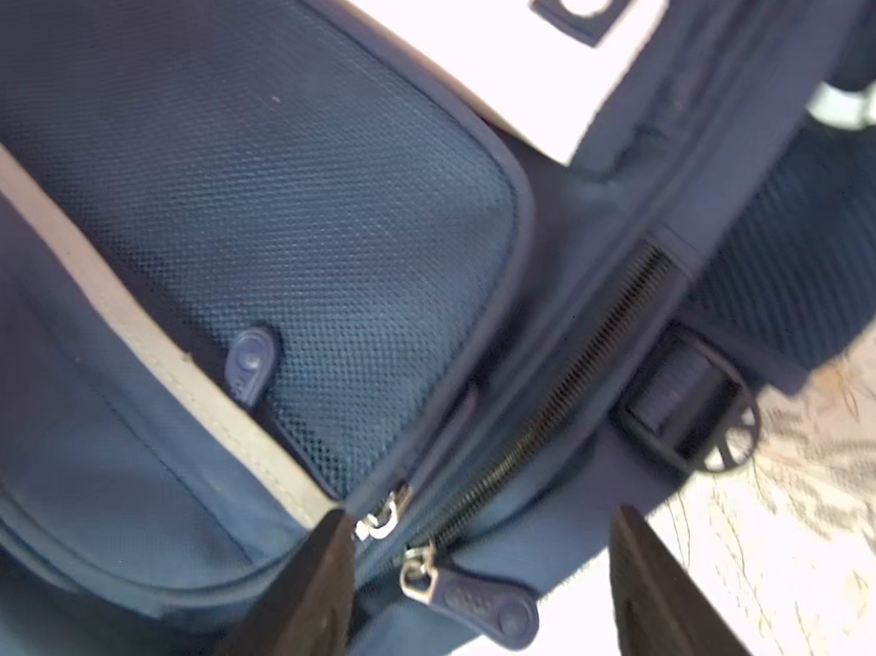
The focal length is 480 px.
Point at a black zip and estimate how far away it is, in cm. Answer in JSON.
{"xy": [649, 269], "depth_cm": 13.2}
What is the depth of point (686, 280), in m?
0.132
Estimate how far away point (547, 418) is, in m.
0.131
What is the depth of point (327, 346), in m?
0.129
